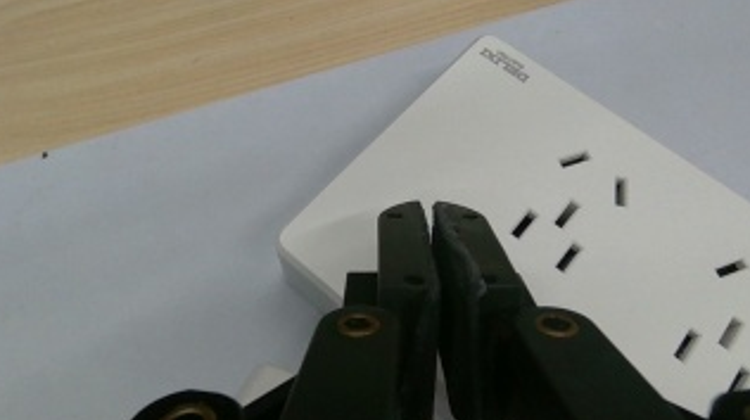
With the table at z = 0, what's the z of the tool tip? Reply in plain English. To bring its tips level with the table, the hand must descend 2.6 cm.
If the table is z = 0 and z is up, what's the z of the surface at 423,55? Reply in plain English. The surface at 423,55 is 0.0 cm above the table.
